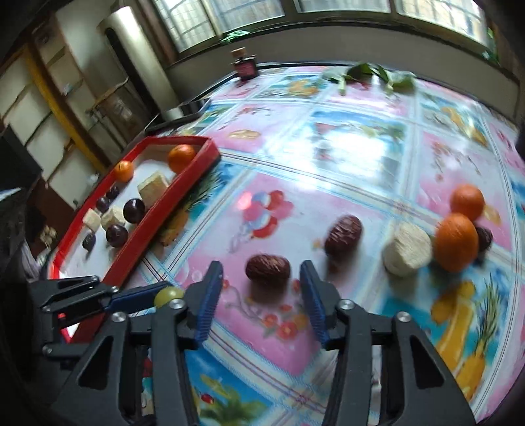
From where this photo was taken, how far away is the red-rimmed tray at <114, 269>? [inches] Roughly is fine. Maybe 6 in.
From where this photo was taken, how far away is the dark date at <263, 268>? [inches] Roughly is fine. Maybe 5 in.
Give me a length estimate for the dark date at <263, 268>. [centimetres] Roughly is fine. It measures roughly 3 cm.
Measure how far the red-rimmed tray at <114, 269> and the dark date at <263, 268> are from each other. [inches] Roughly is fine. That's roughly 5 in.
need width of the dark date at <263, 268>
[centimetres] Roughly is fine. 2 cm or so.
